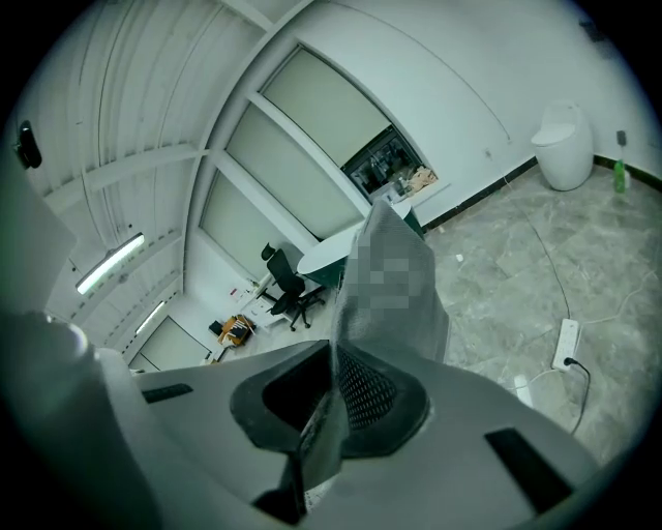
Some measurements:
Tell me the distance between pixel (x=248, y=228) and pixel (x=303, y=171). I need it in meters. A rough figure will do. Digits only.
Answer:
1.33
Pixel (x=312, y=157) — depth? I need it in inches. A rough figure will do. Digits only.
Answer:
57
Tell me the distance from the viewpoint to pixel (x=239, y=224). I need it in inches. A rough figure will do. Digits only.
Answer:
92
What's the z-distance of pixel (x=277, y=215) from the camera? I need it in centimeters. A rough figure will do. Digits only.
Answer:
194
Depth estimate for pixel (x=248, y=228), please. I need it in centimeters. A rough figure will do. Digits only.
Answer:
236
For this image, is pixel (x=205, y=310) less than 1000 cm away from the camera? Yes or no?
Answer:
yes
